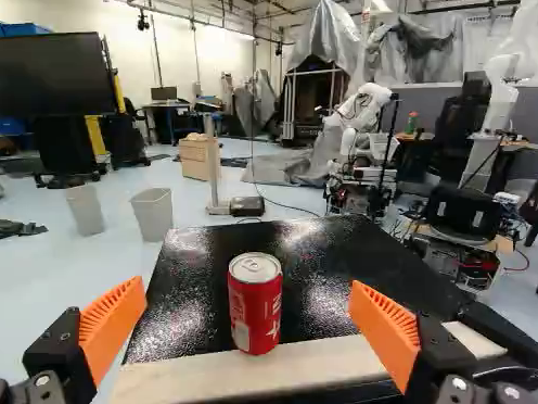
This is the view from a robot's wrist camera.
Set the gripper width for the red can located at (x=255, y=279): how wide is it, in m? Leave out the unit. 0.055
